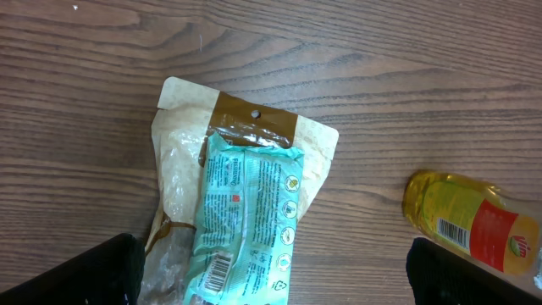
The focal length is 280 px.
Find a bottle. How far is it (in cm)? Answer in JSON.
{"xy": [477, 221], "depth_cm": 21.0}
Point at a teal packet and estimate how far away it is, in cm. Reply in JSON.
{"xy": [238, 274], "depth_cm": 19.7}
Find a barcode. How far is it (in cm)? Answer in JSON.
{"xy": [454, 233], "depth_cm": 22.4}
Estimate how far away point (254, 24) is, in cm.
22.5
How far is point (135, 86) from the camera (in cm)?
21.7
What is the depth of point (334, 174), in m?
0.256
